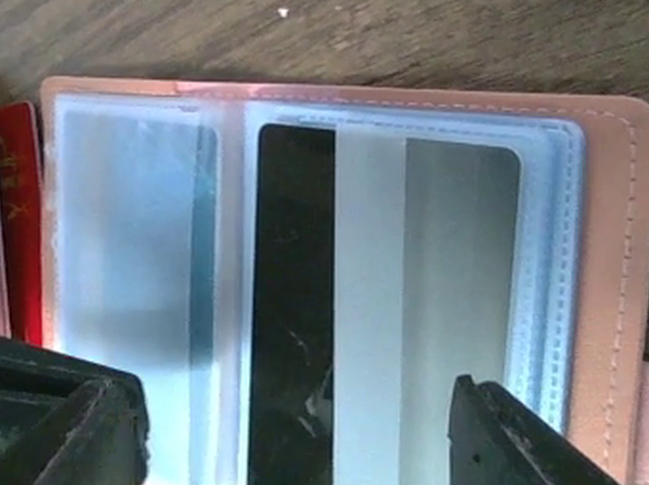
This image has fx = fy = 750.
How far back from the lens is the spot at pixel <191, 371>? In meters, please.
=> about 0.169 meters
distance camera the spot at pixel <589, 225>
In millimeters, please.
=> about 119 millimeters
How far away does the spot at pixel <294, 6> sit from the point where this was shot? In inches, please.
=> about 5.9 inches
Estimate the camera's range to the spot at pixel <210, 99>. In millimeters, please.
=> about 158 millimeters
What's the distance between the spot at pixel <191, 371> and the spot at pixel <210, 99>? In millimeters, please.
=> about 61 millimeters
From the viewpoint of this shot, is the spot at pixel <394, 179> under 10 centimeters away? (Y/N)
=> N
